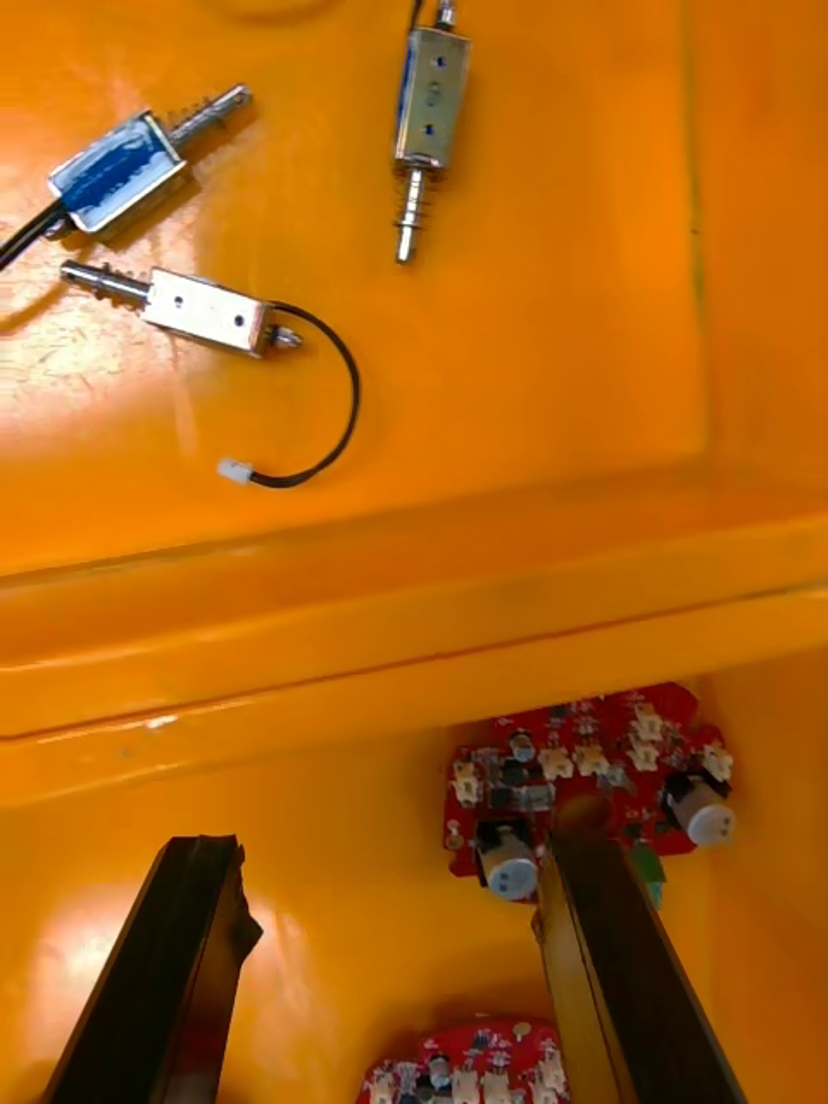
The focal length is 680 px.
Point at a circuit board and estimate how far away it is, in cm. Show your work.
Pixel: (620, 761)
Edges: (445, 793), (732, 762)
Size in the image = √((732 - 445)² + (793 - 762)²) = 289 px
Actual size ≈ 8.9 cm
Distance = focal length × actual size / size in the image = 680 × 8.9 / 289 = 20.9 cm
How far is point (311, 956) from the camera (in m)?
0.22
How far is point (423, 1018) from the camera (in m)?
0.23
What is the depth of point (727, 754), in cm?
20.9
